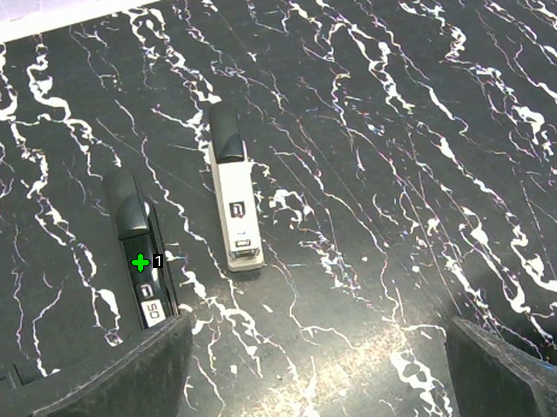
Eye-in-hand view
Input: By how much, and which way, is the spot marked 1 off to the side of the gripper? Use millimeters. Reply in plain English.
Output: Taken left-right from the claw, the spot marked 1 is located 144 millimeters left.
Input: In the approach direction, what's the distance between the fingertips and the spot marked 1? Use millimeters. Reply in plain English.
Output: Moving straight along its axis, the tool tip reaches the level of the spot marked 1 after 162 millimeters.
